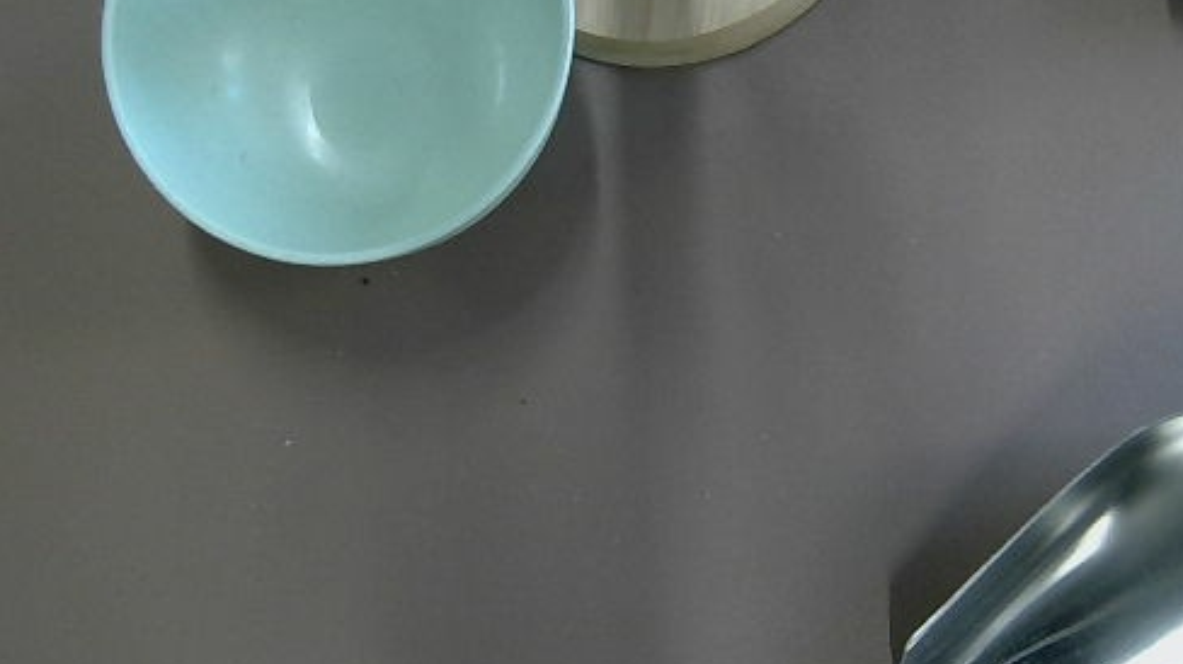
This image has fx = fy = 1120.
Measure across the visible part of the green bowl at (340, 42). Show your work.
Physical size ≈ 13.2 cm
Edge pixels: (103, 30), (570, 30)
Apparent size = 570 - 103 = 467 px
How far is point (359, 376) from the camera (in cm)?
36.4
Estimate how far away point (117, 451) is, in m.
0.368
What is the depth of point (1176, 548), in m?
0.315
